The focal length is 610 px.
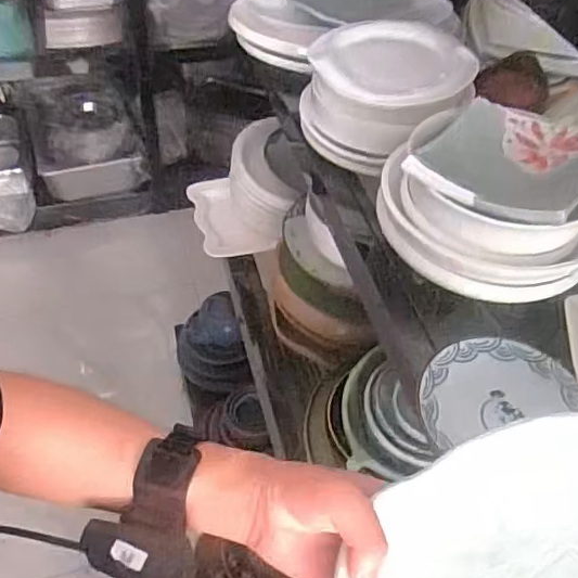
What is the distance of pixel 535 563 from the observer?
0.331 metres

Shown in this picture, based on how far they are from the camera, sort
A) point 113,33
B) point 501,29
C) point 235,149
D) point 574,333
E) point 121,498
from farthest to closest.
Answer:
point 113,33, point 235,149, point 501,29, point 574,333, point 121,498

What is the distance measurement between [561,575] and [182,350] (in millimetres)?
1386

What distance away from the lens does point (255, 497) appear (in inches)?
14.54

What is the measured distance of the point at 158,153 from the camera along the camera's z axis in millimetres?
2189

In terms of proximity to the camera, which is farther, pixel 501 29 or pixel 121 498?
pixel 501 29

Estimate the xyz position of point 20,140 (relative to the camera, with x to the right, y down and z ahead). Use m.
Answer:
(-0.963, -0.528, 2.181)

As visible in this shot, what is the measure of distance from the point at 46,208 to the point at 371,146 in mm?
1709

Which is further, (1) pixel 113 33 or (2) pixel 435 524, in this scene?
(1) pixel 113 33

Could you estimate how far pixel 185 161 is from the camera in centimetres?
219.9

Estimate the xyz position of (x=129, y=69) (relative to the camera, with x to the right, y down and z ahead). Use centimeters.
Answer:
(-52.7, -71.9, 201.9)

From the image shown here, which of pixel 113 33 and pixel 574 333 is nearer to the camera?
pixel 574 333

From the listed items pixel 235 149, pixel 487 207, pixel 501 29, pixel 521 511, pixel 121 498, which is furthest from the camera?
pixel 235 149

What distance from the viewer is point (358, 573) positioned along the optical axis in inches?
12.80

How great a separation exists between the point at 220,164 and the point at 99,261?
1.877 ft

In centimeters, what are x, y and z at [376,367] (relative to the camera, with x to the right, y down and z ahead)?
(11.8, 10.6, 81.7)

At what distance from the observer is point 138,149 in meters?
2.160

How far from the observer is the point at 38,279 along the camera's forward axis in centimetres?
224.3

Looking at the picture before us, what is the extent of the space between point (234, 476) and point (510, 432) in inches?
6.54

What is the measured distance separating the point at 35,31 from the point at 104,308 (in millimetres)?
960

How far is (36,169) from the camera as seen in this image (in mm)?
2160

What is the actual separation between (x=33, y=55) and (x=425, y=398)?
171.7 cm

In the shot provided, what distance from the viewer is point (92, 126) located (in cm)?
211.5
